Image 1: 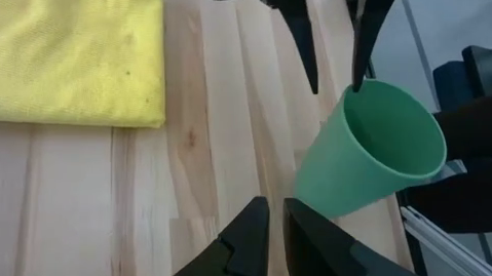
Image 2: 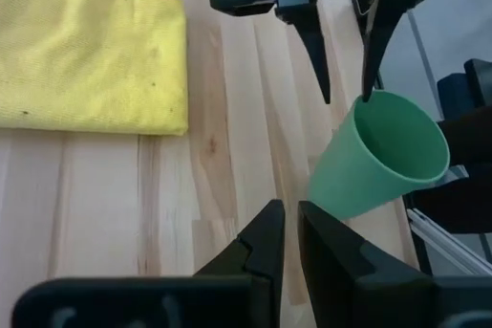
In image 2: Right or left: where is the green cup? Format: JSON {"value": "right"}
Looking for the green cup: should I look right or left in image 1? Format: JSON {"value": "right"}
